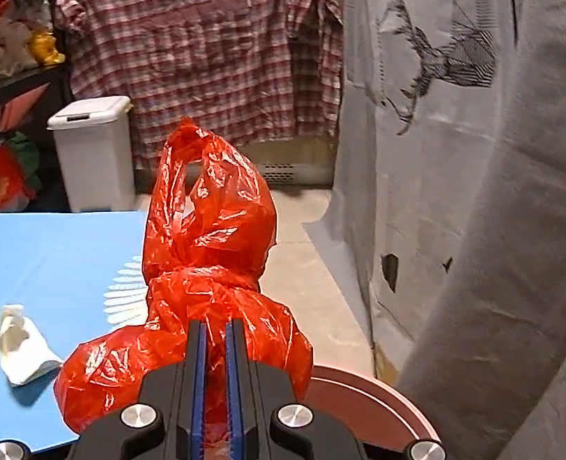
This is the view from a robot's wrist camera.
**Question:** Check whether the point at (410, 456) lies at a greater depth than the red plastic bag at pixel (208, 261).
**Answer:** no

**Question:** which is deeper the point at (558, 86) or the pink bin at pixel (383, 415)
**Answer:** pink bin at pixel (383, 415)

**Question:** does the point at (55, 15) exceed 2000mm in distance from the camera
**Answer:** no

**Question:** At what distance from the camera does the point at (312, 14) appear, in mm? Just the number.
**Answer:** 1075

**Question:** Can you tell how far the point at (475, 312) is from the camera, in mm? Just the number.
**Answer:** 309

